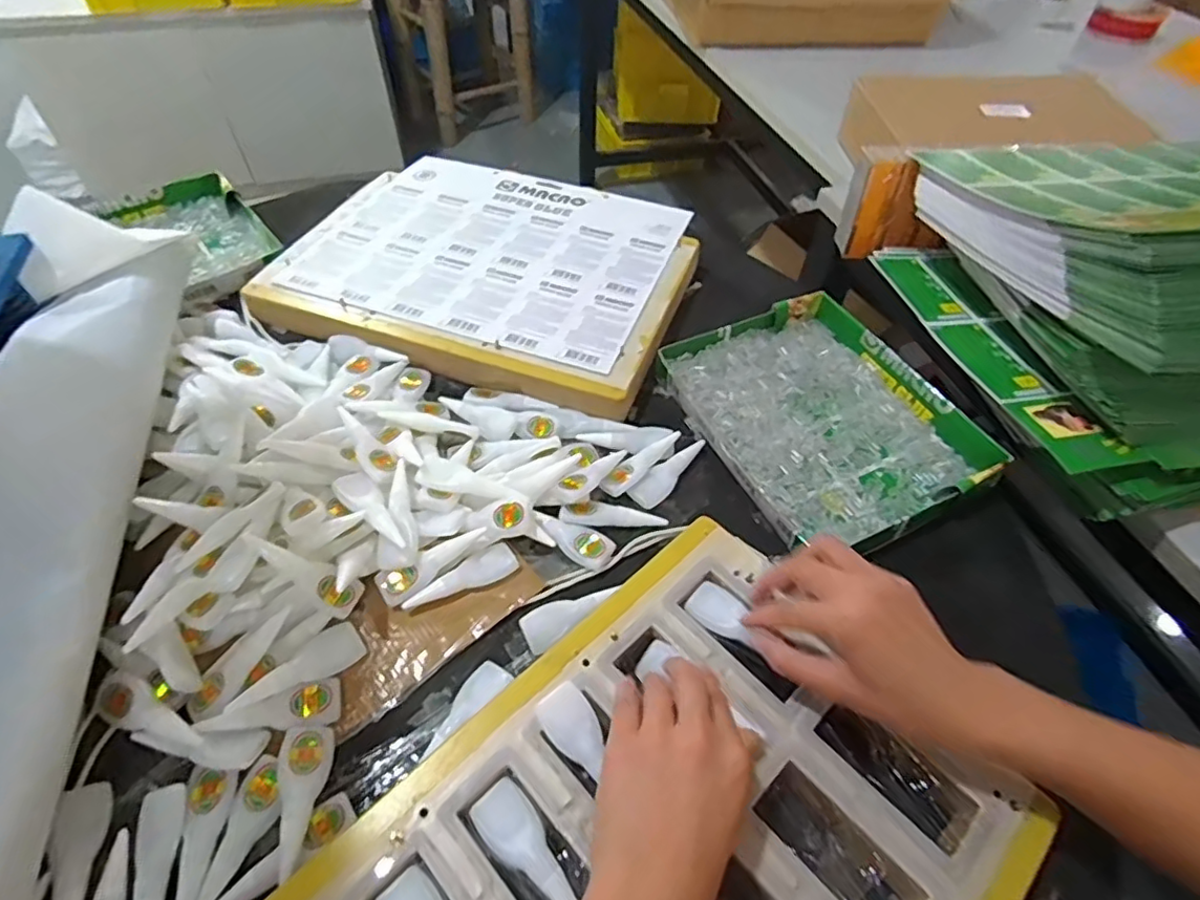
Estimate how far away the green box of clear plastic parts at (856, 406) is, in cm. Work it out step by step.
Edges: (746, 318), (919, 527)
Real size: about 25.2 cm
Size in pixels = sqrt((919 - 746)^2 + (527 - 318)^2) = 271 px
Focal length: about 620 px
Depth = focal length * real size / size in pixels = 620 * 25.2 / 271 = 57.7 cm
